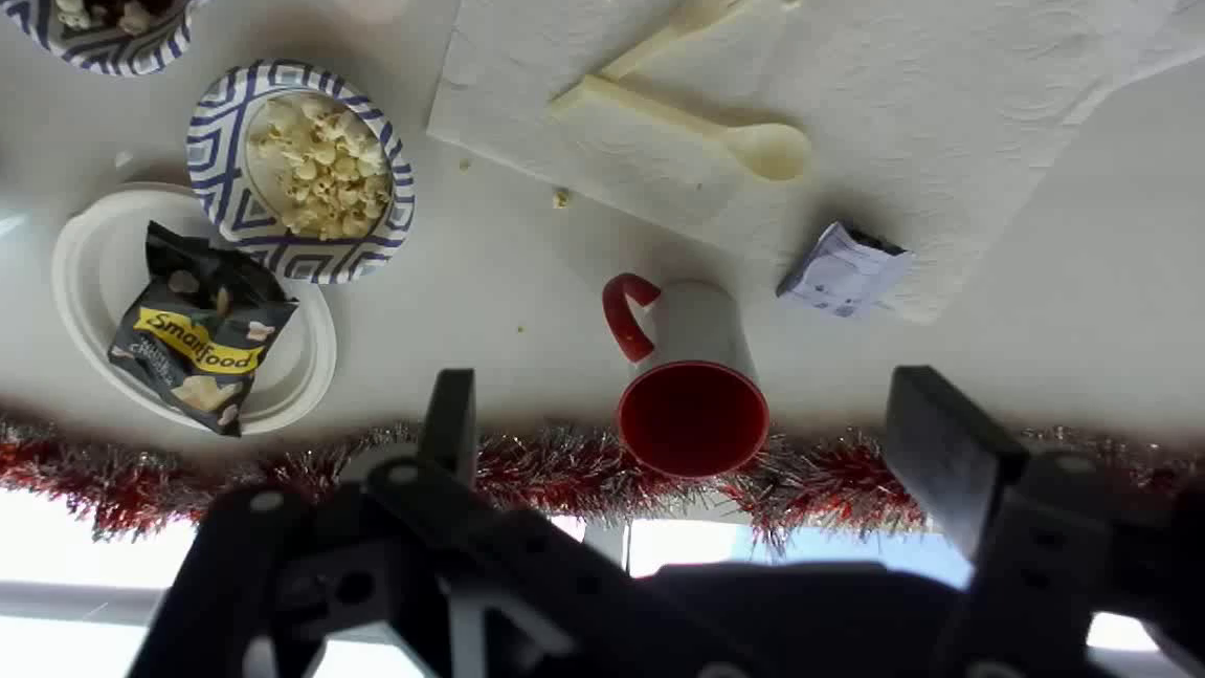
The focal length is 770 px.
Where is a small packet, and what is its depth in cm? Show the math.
Position in the image: (840, 275)
Endpoints: (801, 255), (886, 293)
Span in the image = √((886 − 801)² + (293 − 255)²) = 93 px
True span ≈ 6.1 cm
Distance from the camera = focal length × true span / span in the image = 770 × 6.1 / 93 = 50.5 cm
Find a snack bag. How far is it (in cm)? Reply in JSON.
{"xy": [196, 333], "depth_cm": 55.7}
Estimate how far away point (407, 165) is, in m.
0.49
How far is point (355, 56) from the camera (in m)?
0.49
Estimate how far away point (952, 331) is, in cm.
52.3
